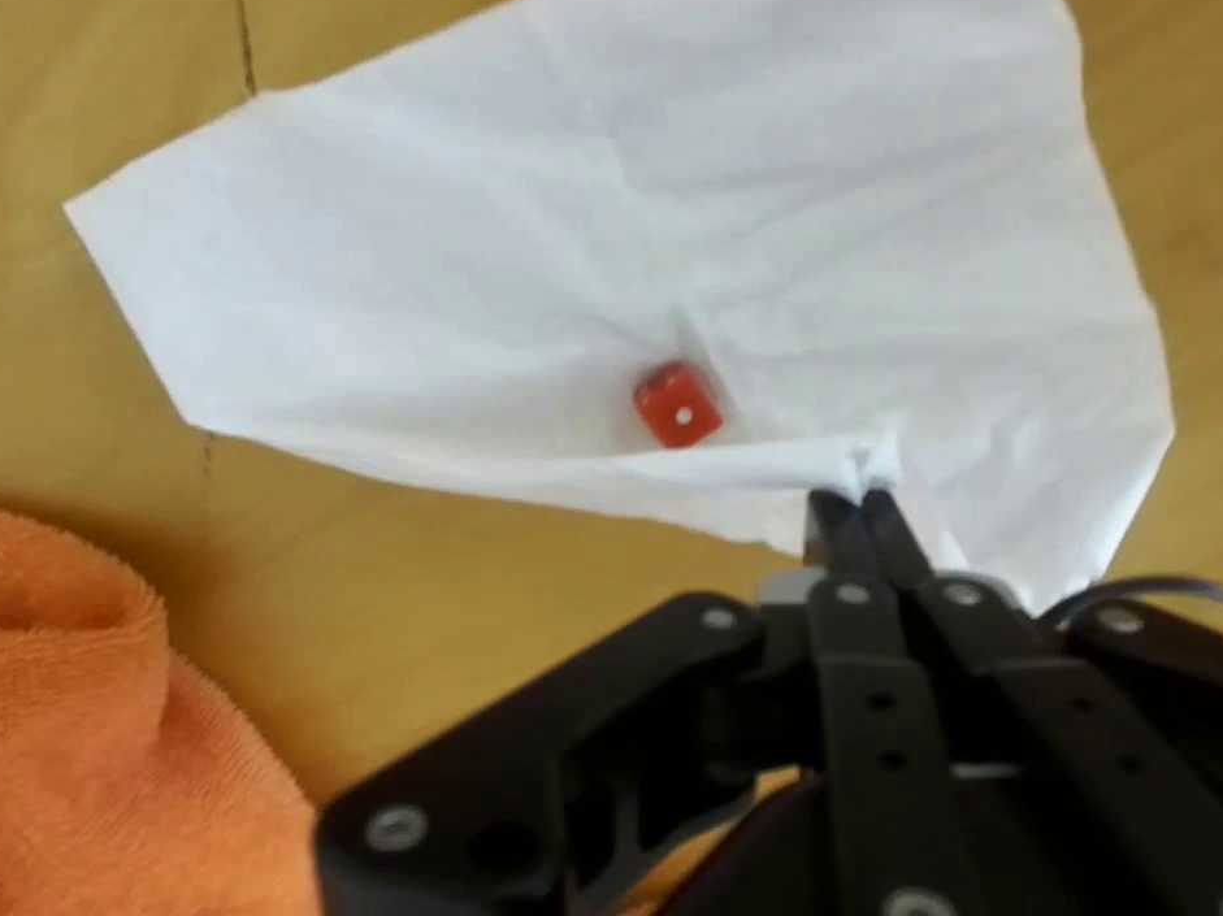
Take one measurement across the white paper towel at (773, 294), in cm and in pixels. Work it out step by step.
Actual size ≈ 23.3 cm
Endpoints: (116, 294), (1143, 294)
Size in pixels = 1143 - 116 = 1027 px
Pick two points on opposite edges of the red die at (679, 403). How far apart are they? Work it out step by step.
Actual size ≈ 1.6 cm
Endpoints: (645, 423), (706, 389)
Size in pixels = √((706 - 645)² + (423 - 389)²) = 70 px
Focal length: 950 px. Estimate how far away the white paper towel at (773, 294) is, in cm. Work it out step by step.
Distance = focal length · actual size / size in pixels = 950 · 23.3 / 1027 = 21.6 cm
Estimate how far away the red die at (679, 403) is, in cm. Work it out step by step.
Distance = focal length · actual size / size in pixels = 950 · 1.6 / 70 = 21.7 cm
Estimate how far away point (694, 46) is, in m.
0.202
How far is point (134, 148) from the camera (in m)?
0.201
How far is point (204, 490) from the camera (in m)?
0.224
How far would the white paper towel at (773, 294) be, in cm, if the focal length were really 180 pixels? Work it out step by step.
Distance = focal length · actual size / size in pixels = 180 · 23.3 / 1027 = 4.1 cm
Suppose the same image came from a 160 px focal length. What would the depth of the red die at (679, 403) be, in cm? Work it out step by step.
Distance = focal length · actual size / size in pixels = 160 · 1.6 / 70 = 3.7 cm
